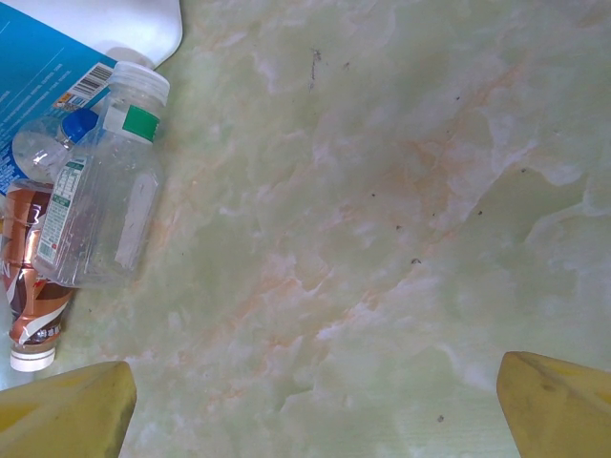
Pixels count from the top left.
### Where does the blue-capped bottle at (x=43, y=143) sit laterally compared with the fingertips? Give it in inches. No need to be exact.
Left by 9 in.

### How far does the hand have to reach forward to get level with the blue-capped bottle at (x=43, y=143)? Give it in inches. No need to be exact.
About 10 in.

